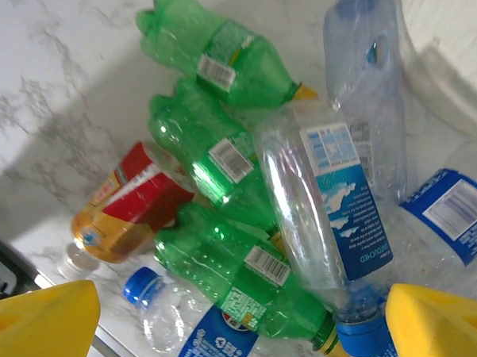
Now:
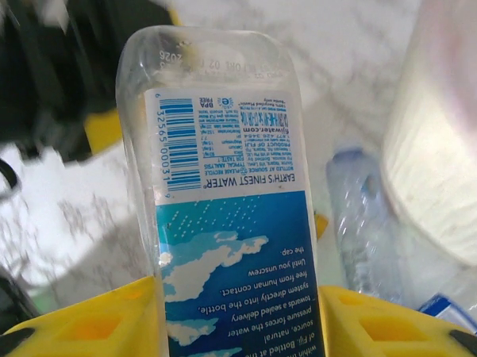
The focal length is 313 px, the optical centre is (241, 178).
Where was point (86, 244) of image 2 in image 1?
[20, 139]
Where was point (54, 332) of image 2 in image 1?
on the gripper
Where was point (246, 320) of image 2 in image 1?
moved
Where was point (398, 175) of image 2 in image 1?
[426, 10]
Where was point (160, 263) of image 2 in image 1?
moved
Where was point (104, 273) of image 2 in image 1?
[45, 172]
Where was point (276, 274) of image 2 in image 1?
moved
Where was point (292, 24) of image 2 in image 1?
out of view
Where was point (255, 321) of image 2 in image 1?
moved
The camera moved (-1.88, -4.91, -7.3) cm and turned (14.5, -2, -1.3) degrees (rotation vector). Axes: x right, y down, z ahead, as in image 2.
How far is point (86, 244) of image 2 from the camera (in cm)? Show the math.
Match in image 1: (20, 139)
Lens distortion: small
Corrected for the turn = (20, 139) rotated by (-14.5, 2, 1.3) degrees = (36, 214)
Shift in x = 36 - 86 = -50 px
Pixels from centre = 36 - 241 = -205 px
Depth = (focal length × move right - pixels from centre × move ahead) / shift = (313 × (-1.88) - (-205) × (-7.3)) / (-50) = (-588.44 - 1496.5) / (-50) = -2084.94 / (-50) = 41.7 cm
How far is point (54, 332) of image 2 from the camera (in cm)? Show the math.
Match in image 1: it moves with the camera, so can't triangulate
Estimated depth ≈ 6.2 cm
